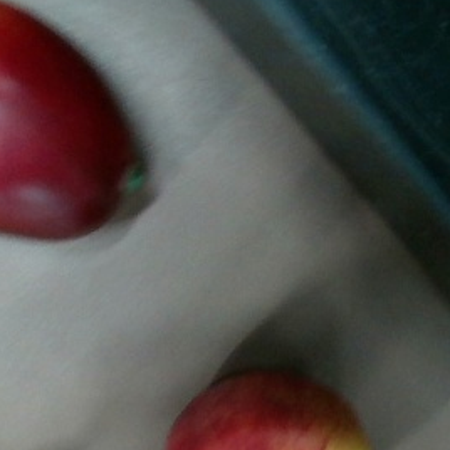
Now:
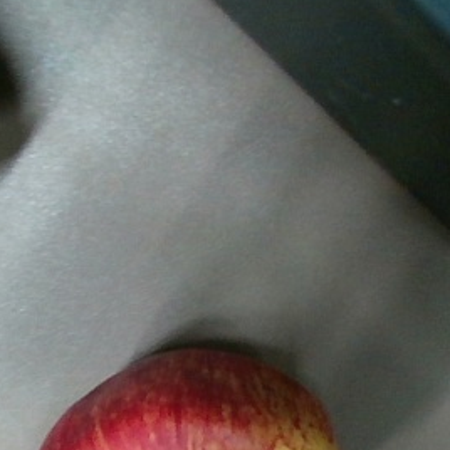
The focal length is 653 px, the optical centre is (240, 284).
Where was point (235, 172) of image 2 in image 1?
[297, 241]
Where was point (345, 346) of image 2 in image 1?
[362, 373]
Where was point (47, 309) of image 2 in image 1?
[149, 328]
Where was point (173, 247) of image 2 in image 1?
[246, 291]
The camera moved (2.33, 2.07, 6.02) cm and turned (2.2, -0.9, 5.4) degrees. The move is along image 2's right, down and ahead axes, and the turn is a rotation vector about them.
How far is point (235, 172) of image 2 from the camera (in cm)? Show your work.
In image 1: (297, 241)
Lens distortion: small
Without the rotation = (297, 241) rotated by (-2.2, 0.9, -5.4) degrees = (304, 260)
Parallax in y = 260 - 172 = 88 px
Pixels from centre = 260 - 284 = -24 px
Depth = (focal length * move down - pixels from centre * move ahead) / parallax = (653 * 2.07 - (-24) * 6.02) / 88 = (1351.71 - (-144.48)) / 88 = 1496.19 / 88 = 17.0 cm
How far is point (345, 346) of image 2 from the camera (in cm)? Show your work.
In image 1: (362, 373)
Lens distortion: small
Without the rotation = (362, 373) rotated by (-2.2, 0.9, -5.4) degrees = (382, 386)
Parallax in y = 386 - 346 = 40 px
Pixels from centre = 386 - 284 = 102 px
Depth = (focal length * move down - pixels from centre * move ahead) / parallax = (653 * 2.07 - 102 * 6.02) / 40 = (1351.71 - 614.04) / 40 = 737.67 / 40 = 18.4 cm
